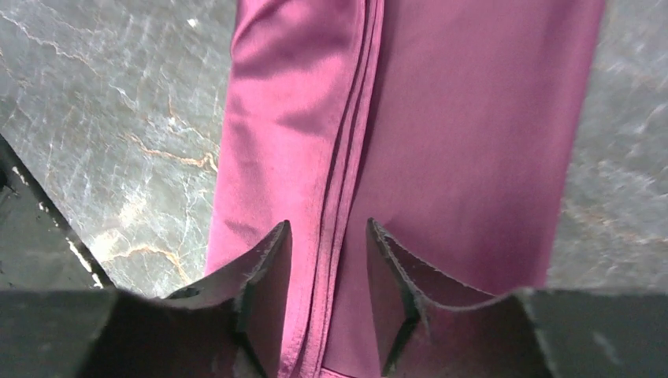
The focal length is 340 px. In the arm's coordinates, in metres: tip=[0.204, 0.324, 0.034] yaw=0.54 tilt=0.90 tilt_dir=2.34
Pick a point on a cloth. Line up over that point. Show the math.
Cloth: pixel (404, 100)
Where the gripper would land: (341, 222)
Gap right in the image: about 0.030 m
Gap up in the image: about 0.060 m
Image right, in the arm's axes = (cos(yaw), sin(yaw)) = (cos(0.54), sin(0.54)) = (0.858, 0.514)
Image up, in the arm's axes = (-sin(yaw), cos(yaw)) = (-0.514, 0.858)
Move = gap right * image right + gap up * image up = 0.030 * (0.858, 0.514) + 0.060 * (-0.514, 0.858) = (-0.005, 0.067) m
New position = tip + move = (0.204, 0.324) + (-0.005, 0.067) = (0.199, 0.391) m
Length of the move = sqrt((-0.005)^2 + 0.067^2) = 0.067 m
Lined up to begin with (within 0.02 m)? 0.067 >= 0.02, so no
